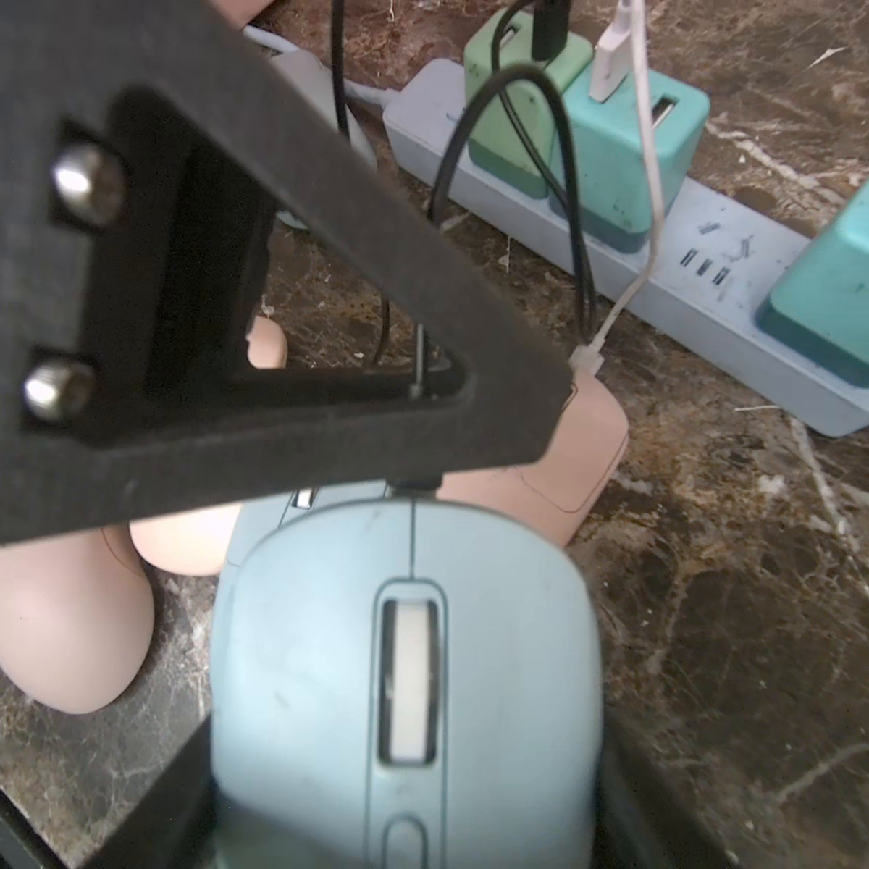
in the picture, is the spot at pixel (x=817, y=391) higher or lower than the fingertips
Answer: Higher
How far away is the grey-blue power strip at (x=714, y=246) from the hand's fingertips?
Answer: Approximately 7 inches
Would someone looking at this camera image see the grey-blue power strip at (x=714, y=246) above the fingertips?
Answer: Yes
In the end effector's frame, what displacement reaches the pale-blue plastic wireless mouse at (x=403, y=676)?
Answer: Left 0 inches, up 1 inch, back 1 inch
